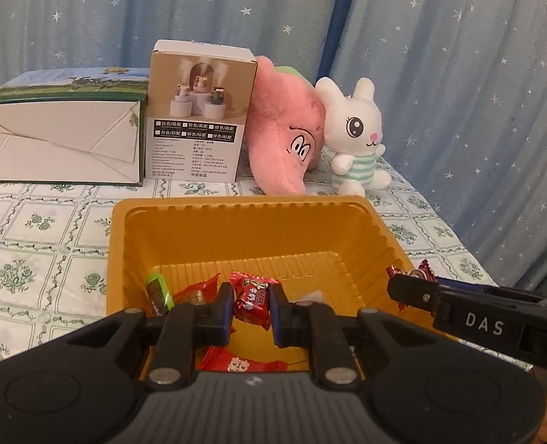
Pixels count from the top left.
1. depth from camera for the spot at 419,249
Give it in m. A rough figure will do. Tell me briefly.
About 0.42 m from the camera.
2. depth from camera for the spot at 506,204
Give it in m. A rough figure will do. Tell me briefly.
About 0.84 m from the camera.
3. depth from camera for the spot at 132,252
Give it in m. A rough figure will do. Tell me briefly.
About 0.24 m from the camera.
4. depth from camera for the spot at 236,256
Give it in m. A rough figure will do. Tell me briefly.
About 0.31 m from the camera.
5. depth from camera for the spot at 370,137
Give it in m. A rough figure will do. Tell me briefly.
About 0.42 m from the camera.
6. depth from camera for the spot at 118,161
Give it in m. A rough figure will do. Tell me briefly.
About 0.35 m from the camera.
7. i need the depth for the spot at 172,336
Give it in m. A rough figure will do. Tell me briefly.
0.08 m, roughly.
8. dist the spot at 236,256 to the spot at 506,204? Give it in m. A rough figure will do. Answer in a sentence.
That's roughly 1.04 m.
